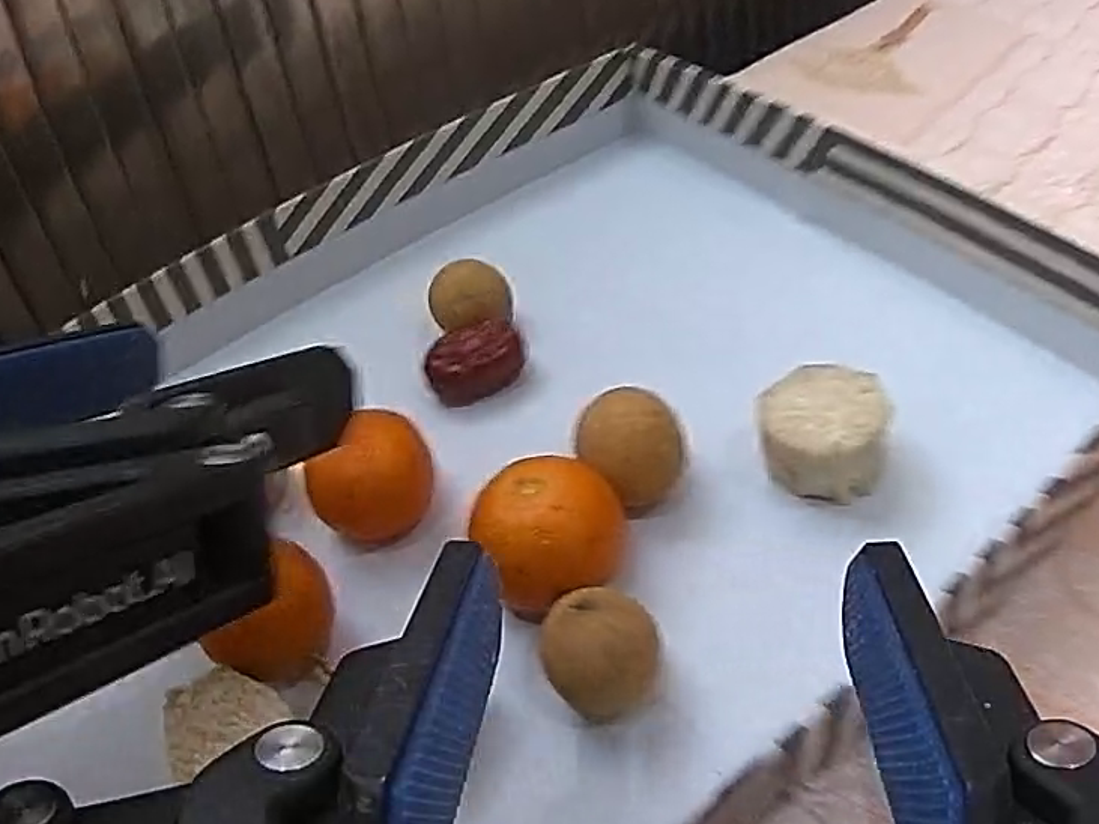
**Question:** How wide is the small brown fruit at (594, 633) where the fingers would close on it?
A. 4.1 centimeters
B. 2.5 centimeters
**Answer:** B

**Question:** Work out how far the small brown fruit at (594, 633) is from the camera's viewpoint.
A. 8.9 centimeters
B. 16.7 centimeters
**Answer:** B

